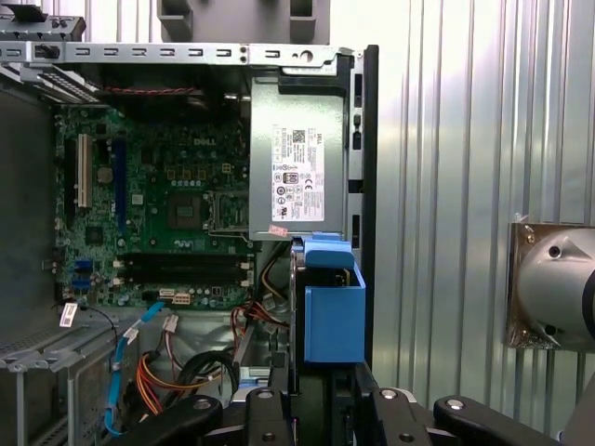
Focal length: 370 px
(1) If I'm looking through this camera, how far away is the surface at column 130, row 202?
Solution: Approx. 0.438 m.
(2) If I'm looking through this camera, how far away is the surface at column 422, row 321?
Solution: Approx. 0.466 m.
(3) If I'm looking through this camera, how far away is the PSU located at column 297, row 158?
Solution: Approx. 0.300 m.
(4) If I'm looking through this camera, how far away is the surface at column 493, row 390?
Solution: Approx. 0.468 m.
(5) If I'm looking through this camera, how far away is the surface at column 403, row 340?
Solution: Approx. 0.466 m.
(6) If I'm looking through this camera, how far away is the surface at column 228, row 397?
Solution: Approx. 0.402 m.
